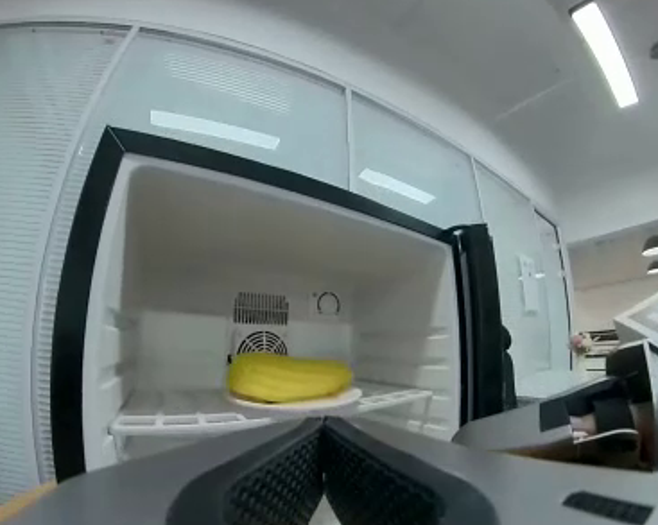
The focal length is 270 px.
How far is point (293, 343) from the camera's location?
0.408 meters

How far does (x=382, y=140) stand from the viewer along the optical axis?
1.411m

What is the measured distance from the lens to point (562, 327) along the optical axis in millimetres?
2408

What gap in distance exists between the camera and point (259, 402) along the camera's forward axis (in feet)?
0.730

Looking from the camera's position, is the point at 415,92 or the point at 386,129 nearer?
the point at 386,129

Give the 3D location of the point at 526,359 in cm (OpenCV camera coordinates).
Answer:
(152.6, 71.4, 173.9)

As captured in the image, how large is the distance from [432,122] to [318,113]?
978 mm

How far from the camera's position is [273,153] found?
104.9 centimetres

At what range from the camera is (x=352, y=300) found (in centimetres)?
48.7

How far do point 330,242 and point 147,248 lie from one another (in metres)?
0.203

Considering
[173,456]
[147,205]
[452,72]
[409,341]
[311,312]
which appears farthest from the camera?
[452,72]

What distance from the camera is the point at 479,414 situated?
27.3cm

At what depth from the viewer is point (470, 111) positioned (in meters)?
2.191

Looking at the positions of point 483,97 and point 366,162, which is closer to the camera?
point 366,162

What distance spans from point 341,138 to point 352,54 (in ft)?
2.567

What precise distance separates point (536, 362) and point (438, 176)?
5.702 ft

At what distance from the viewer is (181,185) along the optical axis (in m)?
0.189

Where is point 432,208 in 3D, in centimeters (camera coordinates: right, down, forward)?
(58.7, -31.1, 147.9)

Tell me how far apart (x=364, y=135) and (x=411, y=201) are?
0.421 m

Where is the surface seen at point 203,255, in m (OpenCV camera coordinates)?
(-0.155, -0.011, 0.316)

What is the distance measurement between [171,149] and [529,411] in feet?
0.946

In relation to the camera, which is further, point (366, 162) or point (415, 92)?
point (415, 92)

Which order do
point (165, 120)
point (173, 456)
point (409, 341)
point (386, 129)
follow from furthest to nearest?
point (386, 129) > point (165, 120) > point (409, 341) > point (173, 456)
